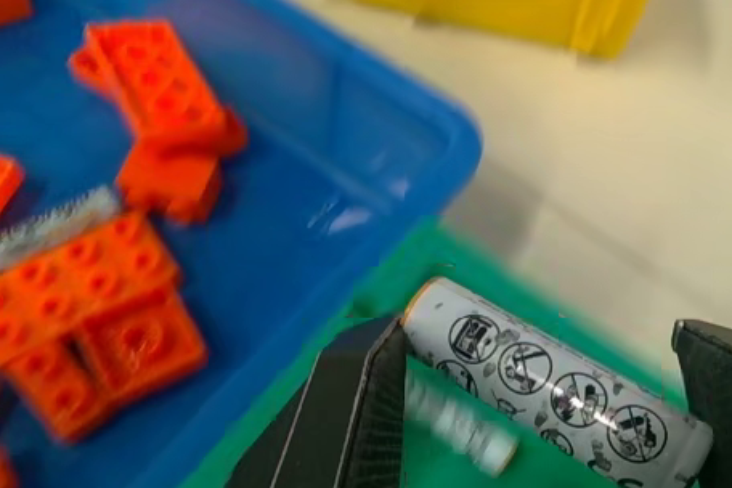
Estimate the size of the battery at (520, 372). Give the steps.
Physical size ≈ 4.7 cm
Edges: (409, 307), (696, 475)
Size in the image = sqrt((696 - 409)^2 + (475 - 307)^2) = 333 px
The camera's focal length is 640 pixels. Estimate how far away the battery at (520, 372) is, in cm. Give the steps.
Distance from the camera = focal length * physical size / size in the image = 640 * 4.7 / 333 = 9.0 cm
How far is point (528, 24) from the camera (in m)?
0.313
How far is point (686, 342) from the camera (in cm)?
9.6
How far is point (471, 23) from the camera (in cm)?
31.5
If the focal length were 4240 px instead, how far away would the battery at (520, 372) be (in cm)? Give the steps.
Distance from the camera = focal length * physical size / size in the image = 4240 * 4.7 / 333 = 59.8 cm
